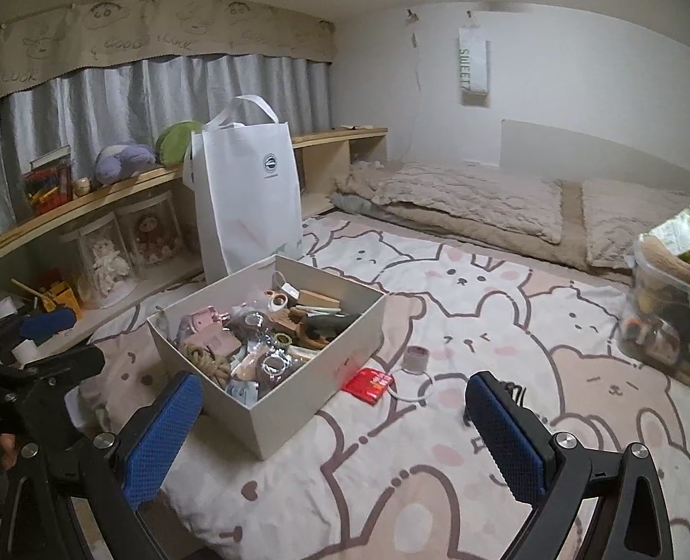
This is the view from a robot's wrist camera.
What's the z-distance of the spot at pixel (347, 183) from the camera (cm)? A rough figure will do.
about 119 cm
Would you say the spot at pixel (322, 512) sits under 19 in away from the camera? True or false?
true
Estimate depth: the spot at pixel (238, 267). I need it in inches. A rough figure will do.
about 26 in
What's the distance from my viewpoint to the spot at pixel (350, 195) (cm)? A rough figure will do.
about 117 cm
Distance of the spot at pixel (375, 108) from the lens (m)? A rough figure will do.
about 1.40 m
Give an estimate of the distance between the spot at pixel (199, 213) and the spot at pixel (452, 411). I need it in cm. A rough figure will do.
about 61 cm
